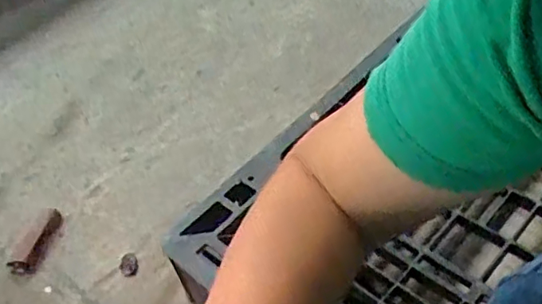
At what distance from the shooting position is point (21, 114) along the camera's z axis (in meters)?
1.024

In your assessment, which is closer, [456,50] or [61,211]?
[456,50]

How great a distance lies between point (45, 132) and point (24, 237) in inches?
7.67

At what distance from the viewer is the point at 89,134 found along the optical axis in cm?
102.5

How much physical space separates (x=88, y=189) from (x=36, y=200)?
3.51 inches

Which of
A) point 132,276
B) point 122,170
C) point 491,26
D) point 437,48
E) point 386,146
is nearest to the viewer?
point 491,26

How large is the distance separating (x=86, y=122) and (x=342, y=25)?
0.515 meters

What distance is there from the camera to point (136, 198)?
91.6 cm

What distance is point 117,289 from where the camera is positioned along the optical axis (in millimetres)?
830

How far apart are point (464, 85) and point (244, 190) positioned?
0.521 metres

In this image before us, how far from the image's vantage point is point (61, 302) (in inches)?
32.01

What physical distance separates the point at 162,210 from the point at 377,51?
1.354 ft

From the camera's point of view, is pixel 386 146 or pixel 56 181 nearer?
pixel 386 146

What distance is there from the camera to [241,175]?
0.736m

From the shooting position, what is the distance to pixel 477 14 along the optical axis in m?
0.232

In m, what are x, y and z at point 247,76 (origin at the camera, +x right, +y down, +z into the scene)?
(-0.039, -0.126, 0.943)

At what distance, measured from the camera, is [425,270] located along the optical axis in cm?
62.9

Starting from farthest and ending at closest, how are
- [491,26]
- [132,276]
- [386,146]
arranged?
[132,276], [386,146], [491,26]

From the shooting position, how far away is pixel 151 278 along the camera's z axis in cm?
83.7

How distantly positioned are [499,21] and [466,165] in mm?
75

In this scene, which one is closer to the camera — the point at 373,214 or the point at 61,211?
the point at 373,214

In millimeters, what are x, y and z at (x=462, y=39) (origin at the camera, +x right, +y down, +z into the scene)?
(81, -48, 242)

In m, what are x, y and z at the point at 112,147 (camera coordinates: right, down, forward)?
(-0.283, -0.008, 1.023)
